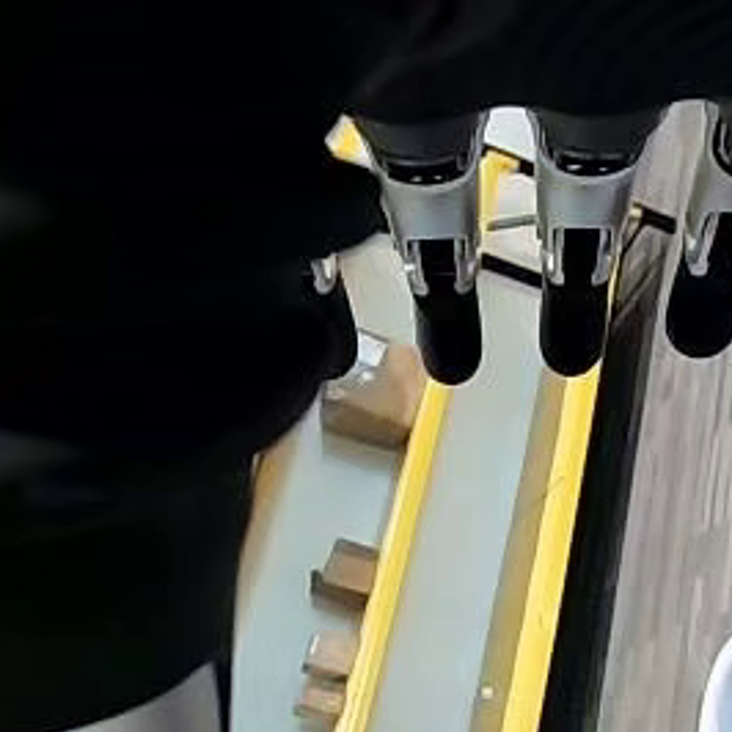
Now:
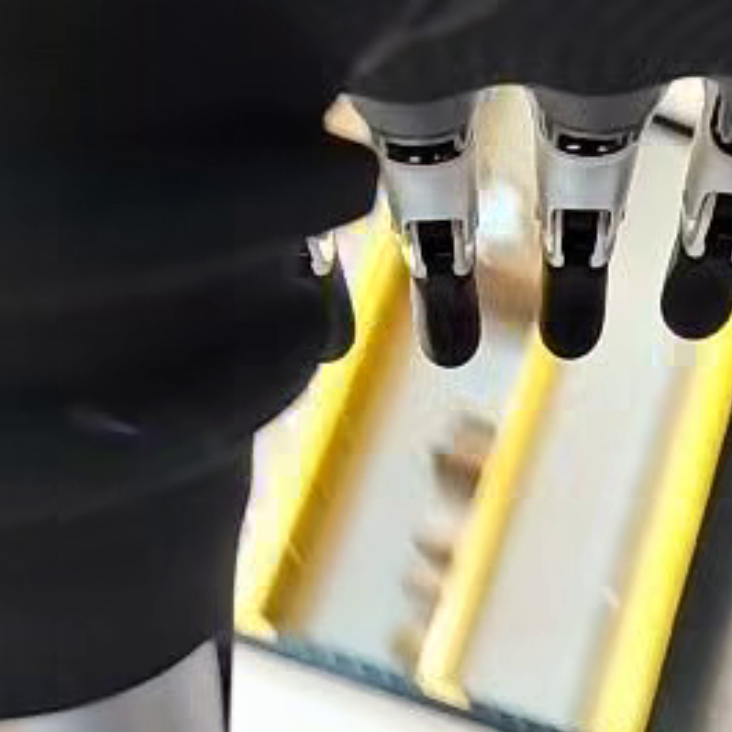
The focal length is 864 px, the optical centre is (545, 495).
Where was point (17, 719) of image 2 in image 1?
on the gripper
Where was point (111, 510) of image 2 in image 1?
on the gripper
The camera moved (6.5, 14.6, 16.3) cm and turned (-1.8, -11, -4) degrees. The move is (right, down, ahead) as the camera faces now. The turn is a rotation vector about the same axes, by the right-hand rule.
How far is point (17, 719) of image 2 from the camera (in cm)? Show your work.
In image 1: it moves with the camera, so can't triangulate
Estimated depth ~ 6.2 cm
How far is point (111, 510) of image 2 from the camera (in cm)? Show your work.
In image 1: it moves with the camera, so can't triangulate
Estimated depth ~ 5.8 cm
